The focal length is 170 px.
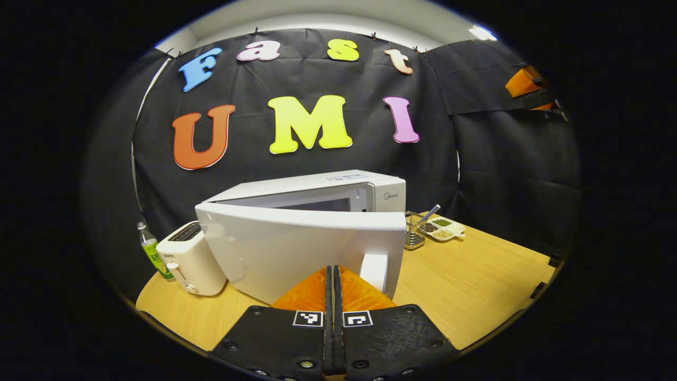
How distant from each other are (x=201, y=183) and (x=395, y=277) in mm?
705

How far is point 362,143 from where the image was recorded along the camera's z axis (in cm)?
70.6

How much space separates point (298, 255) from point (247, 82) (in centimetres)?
79.6

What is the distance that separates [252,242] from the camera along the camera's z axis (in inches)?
6.74

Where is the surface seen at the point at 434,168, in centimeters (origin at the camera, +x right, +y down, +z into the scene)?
(52.7, -15.1, 80.2)

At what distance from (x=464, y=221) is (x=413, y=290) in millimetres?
825

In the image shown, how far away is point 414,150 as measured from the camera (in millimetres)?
761

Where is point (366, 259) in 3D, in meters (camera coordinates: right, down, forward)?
(0.026, 0.067, 0.137)

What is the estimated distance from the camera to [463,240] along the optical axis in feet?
1.401

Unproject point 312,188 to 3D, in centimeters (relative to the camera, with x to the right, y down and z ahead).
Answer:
(-4.4, -0.8, 29.1)

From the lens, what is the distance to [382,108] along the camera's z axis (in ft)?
2.299

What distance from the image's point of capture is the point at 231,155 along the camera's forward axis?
0.545 m

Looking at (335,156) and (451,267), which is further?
(335,156)

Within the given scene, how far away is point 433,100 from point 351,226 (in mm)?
1079

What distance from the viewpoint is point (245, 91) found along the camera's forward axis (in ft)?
1.694

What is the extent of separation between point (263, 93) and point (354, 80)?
1.448 feet

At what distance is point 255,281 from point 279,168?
502 mm

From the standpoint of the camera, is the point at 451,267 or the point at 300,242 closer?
the point at 300,242

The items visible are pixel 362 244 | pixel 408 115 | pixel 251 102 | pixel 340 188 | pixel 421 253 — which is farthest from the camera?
pixel 408 115

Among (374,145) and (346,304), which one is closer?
(346,304)

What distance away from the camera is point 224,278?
0.976 feet

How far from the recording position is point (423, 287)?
277mm

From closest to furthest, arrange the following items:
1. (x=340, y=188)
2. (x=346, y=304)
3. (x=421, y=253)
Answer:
(x=346, y=304) < (x=340, y=188) < (x=421, y=253)
